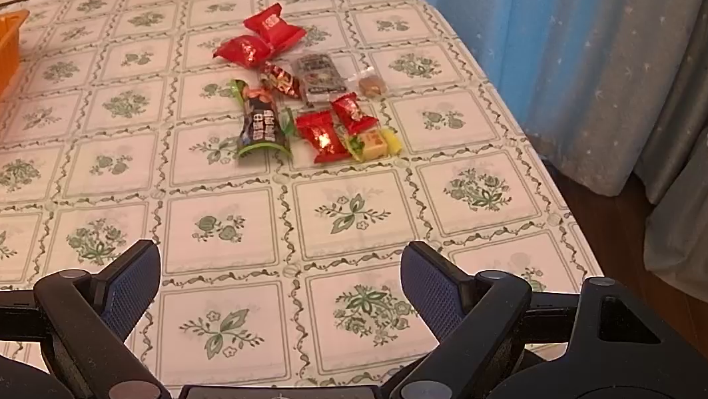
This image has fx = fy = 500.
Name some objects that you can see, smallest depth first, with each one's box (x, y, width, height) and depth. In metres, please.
1. yellow snack packet: [346, 127, 43, 35], 0.409 m
2. red snack packet: [296, 110, 54, 54], 0.418 m
3. black snack package: [231, 79, 59, 78], 0.433 m
4. red snack packet: [331, 93, 47, 42], 0.436 m
5. red snack packet: [260, 63, 40, 35], 0.474 m
6. red snack packet: [214, 35, 58, 34], 0.511 m
7. red snack packet: [244, 3, 62, 49], 0.551 m

